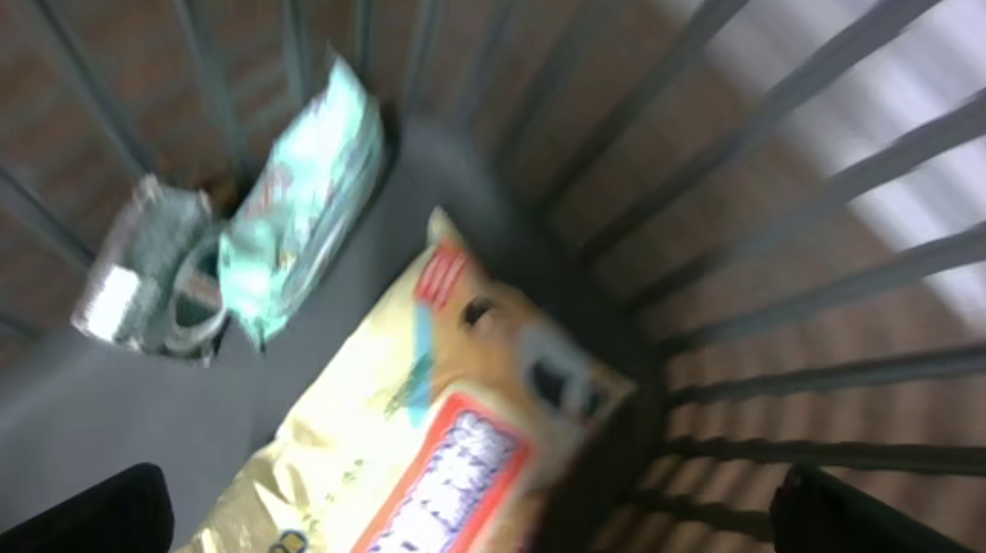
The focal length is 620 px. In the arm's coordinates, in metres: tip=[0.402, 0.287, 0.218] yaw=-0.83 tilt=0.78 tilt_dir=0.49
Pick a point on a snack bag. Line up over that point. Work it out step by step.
Snack bag: pixel (369, 529)
Spot straight below the gripper: (362, 481)
Gap right in the picture ~ 0.004 m
Gap up in the picture ~ -0.019 m
Picture right, in the arm's axes = (cos(yaw), sin(yaw)) = (cos(-0.83), sin(-0.83)) = (0.675, -0.738)
Picture up, in the arm's axes = (-sin(yaw), cos(yaw)) = (0.738, 0.675)
Move = gap right * picture right + gap up * picture up = 0.004 * (0.675, -0.738) + (-0.019) * (0.738, 0.675) = (-0.011, -0.016) m
Target = tip + move = (0.402, 0.287) + (-0.011, -0.016) = (0.391, 0.271) m
Length of the move = sqrt((-0.011)**2 + (-0.016)**2) = 0.019 m
Already lined up (within 0.02 m)? 0.019 < 0.02, so yes
